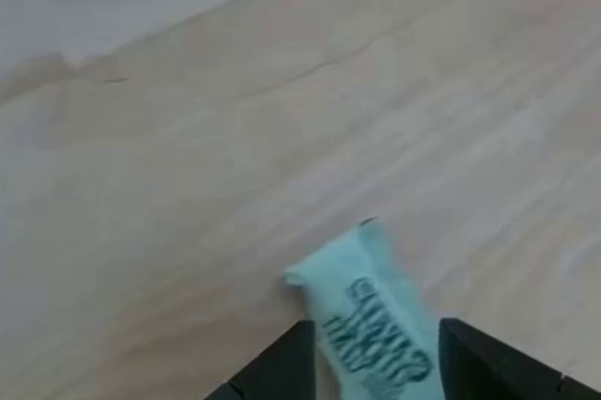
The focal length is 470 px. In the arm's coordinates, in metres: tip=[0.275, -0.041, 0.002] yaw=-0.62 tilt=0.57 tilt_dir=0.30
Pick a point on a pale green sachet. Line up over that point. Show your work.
Pale green sachet: pixel (370, 348)
Spot straight below the gripper: (353, 330)
Error right in the picture ≈ 0.003 m
Error up in the picture ≈ -0.005 m
Picture right, in the arm's axes = (cos(yaw), sin(yaw)) = (cos(-0.62), sin(-0.62)) = (0.814, -0.581)
Picture up, in the arm's axes = (-sin(yaw), cos(yaw)) = (0.581, 0.814)
Move = error right · picture right + error up · picture up = 0.003 · (0.814, -0.581) + (-0.005) · (0.581, 0.814) = (0.000, -0.006) m
Goal = tip + move = (0.275, -0.041) + (0.000, -0.006) = (0.275, -0.047) m
Distance to move = √(0.000² + (-0.006)²) = 0.006 m
Lined up already (within 0.02 m)? 0.006 < 0.02, so yes
